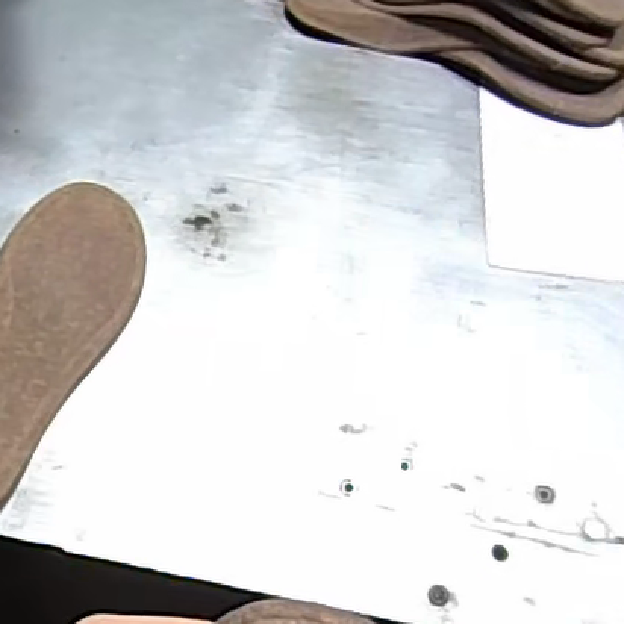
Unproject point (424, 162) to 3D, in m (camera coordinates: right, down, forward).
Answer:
(0.076, -0.103, 0.638)

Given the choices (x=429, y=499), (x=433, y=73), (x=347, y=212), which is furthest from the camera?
(x=433, y=73)

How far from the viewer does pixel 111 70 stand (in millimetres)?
661

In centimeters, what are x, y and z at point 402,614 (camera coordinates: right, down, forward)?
(4.5, 15.4, 48.2)

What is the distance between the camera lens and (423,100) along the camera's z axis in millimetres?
667

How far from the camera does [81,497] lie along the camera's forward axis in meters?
0.49

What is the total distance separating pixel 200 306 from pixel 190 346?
2.7cm

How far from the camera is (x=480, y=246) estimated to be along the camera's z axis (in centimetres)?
60.7

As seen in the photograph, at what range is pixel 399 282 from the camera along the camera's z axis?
1.902 feet

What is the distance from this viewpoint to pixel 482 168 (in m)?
0.64

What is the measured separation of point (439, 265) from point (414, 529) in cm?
17.2

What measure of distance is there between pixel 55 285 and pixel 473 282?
0.26m

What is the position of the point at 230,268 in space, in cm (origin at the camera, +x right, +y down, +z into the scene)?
(-5.2, -2.7, 57.7)

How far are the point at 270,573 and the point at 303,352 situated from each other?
0.13m

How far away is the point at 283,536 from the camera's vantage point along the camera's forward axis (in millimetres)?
496

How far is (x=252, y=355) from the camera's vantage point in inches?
21.56

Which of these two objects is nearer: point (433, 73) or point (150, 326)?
point (150, 326)

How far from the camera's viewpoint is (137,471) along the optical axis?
508 mm

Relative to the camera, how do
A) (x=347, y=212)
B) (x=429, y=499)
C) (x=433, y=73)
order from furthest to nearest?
(x=433, y=73)
(x=347, y=212)
(x=429, y=499)

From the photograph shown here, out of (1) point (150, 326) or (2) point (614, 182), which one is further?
(2) point (614, 182)

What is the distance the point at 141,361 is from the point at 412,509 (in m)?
0.17

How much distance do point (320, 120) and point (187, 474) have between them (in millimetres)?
273

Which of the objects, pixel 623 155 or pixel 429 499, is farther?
pixel 623 155
